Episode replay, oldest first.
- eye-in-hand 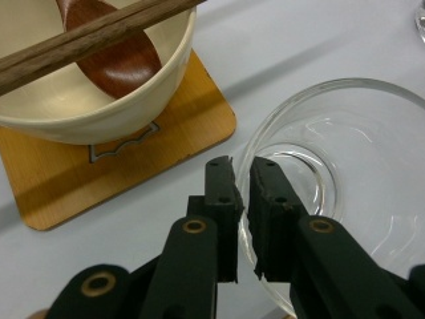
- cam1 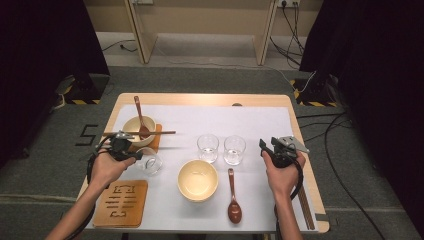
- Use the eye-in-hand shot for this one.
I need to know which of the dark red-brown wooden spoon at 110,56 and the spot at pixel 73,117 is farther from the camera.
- Probably the dark red-brown wooden spoon at 110,56.
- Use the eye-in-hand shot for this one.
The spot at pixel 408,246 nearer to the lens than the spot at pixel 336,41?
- Yes.
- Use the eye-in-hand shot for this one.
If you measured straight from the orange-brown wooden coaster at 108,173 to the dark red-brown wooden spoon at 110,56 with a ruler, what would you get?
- Around 2.6in.
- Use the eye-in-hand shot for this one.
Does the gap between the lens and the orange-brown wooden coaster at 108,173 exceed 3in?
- Yes.
